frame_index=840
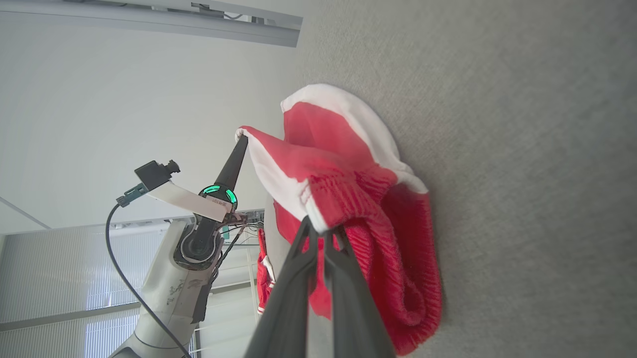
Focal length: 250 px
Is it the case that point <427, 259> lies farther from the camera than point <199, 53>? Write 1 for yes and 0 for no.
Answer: 0
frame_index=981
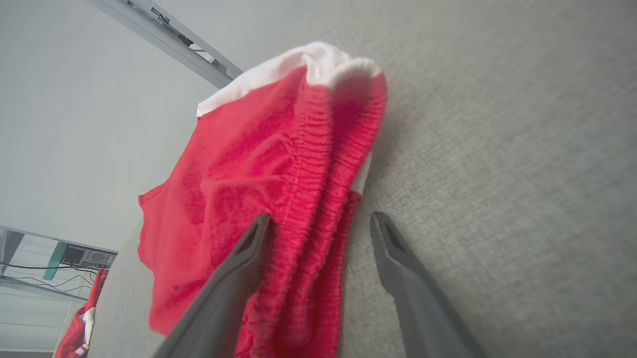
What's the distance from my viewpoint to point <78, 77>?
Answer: ~22 in.
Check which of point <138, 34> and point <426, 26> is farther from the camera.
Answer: Point <138, 34>.
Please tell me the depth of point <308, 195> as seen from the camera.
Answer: ~4 in.
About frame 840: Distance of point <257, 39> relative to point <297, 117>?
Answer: ~19 in.
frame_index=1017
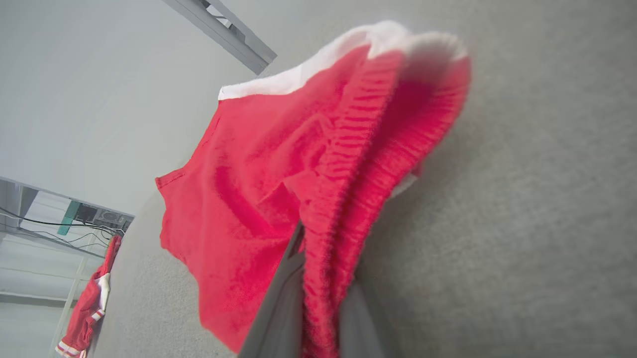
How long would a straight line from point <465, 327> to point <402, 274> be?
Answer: ~1 in.
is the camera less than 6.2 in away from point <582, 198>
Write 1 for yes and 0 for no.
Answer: 1
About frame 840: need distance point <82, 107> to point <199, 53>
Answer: ~15 in.
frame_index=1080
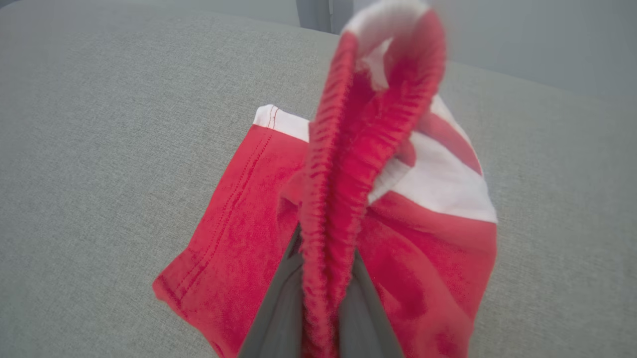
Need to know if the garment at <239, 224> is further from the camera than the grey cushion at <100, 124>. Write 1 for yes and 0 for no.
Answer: 0
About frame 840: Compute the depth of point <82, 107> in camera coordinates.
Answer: ~26 in.
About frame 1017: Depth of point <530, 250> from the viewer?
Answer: ~3 in.
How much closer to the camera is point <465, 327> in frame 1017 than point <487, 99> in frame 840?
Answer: 1 in.
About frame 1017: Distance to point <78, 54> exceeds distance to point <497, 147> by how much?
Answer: ~18 in.
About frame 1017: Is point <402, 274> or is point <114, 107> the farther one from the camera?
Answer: Point <114, 107>.
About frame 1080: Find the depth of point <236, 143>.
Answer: ~9 in.
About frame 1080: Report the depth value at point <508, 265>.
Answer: ~7 in.
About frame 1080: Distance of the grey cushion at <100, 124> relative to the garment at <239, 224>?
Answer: ~7 in.
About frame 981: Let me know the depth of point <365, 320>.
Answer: ~3 in.
